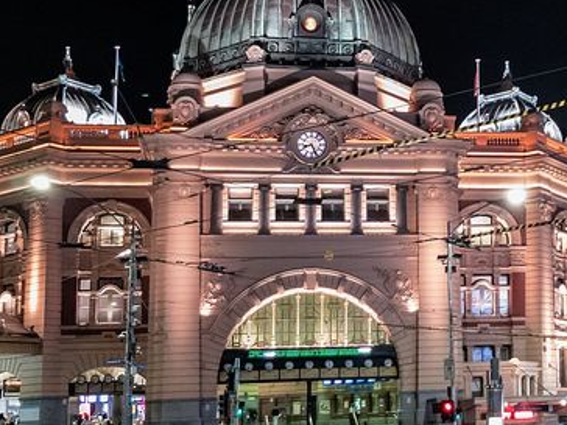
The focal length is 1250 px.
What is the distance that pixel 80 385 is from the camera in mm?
67264

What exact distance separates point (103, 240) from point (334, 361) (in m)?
14.4

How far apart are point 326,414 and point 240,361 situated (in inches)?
265

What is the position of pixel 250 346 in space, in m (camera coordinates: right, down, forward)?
(-1.69, 6.83, 64.39)

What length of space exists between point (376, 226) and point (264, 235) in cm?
579

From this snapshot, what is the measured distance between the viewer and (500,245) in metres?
68.9

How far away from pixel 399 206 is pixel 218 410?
45.1 feet

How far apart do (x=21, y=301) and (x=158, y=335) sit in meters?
10.3

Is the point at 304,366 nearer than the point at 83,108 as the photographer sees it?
Yes

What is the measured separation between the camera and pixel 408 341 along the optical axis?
62863mm

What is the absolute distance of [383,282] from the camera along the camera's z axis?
63226 mm

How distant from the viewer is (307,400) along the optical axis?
65.2 meters

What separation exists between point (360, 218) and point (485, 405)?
1147cm

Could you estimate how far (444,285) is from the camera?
208 feet

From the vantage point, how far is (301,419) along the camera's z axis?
66827 millimetres

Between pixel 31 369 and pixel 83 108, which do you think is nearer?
pixel 31 369

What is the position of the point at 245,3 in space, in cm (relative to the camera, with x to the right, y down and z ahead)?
(-225, -1231, 7392)

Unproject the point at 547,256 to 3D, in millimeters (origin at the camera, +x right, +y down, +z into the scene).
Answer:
(14678, 2442, 68891)

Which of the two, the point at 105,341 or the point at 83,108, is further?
the point at 83,108

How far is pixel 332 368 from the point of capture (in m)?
63.9

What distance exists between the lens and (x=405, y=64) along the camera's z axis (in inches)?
2931
